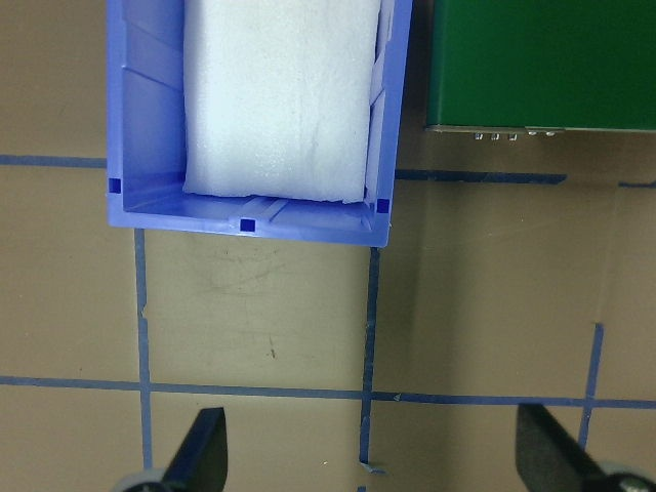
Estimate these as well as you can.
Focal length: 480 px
(1) Is point (473, 331) more distant from the camera than 30 cm?
Solution: Yep
(2) What is the distance between the camera and point (223, 199), in cm?
Solution: 43.4 cm
(3) need distance point (397, 276) to point (378, 60)
Answer in cm.
Solution: 21.0 cm
(4) depth check: point (397, 276) beyond point (378, 60)?
Solution: Yep
(5) Is point (99, 457) less than 100 cm away from where the picture was taken?
Solution: Yep
(6) Distance to point (183, 140) exceeds distance to point (155, 24) by how much, in cm?
Solution: 7.4 cm
(7) I'm wondering how far point (99, 457) is from point (473, 331). Answer in cm.
Solution: 43.5 cm
(8) Give an estimate of the distance between point (223, 199) and point (183, 140). Answer in cm.
Solution: 6.5 cm
